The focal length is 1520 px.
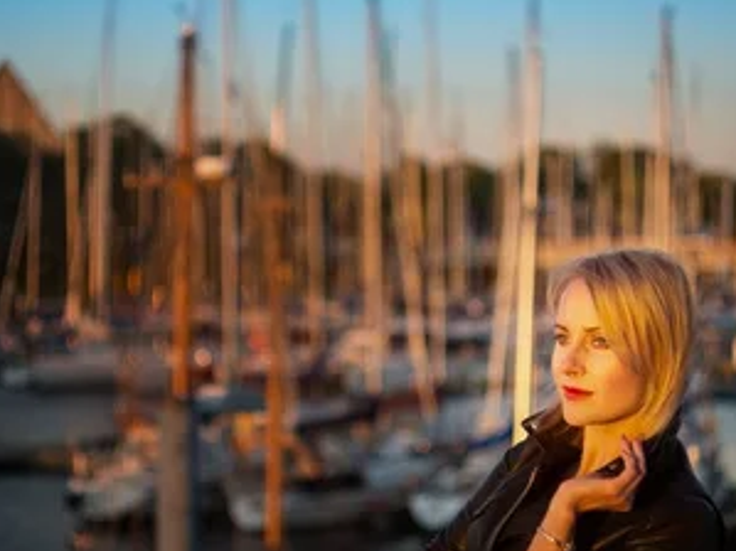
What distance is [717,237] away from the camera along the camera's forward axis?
84.3 ft

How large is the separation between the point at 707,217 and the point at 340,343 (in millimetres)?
6848

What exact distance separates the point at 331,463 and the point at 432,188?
12.3 meters

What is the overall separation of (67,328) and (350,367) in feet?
12.7

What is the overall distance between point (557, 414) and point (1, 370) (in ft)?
47.8

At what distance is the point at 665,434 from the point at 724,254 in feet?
82.1

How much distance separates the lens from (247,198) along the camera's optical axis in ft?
57.0

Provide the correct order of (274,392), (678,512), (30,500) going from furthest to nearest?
1. (30,500)
2. (274,392)
3. (678,512)

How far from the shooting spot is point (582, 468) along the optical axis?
1.28 metres

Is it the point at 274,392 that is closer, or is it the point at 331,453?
the point at 274,392

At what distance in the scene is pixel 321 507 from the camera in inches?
505

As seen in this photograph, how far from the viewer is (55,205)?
16.0 meters

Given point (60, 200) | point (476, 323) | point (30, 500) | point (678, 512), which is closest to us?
point (678, 512)

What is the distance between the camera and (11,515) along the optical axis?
12445 mm

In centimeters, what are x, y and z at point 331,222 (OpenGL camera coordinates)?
(-60, 86, -2485)

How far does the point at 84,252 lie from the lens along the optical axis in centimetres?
2118

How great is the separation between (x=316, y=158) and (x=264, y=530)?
958 cm

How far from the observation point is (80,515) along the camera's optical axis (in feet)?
40.1

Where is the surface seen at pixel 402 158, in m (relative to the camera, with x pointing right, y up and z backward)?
(0.51, 1.73, -22.57)

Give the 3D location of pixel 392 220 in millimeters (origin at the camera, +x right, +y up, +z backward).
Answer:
(380, 860, -23664)

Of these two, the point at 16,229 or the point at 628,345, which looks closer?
the point at 628,345

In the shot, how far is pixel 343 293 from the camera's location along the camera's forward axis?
25297 millimetres

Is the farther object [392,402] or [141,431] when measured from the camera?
[392,402]
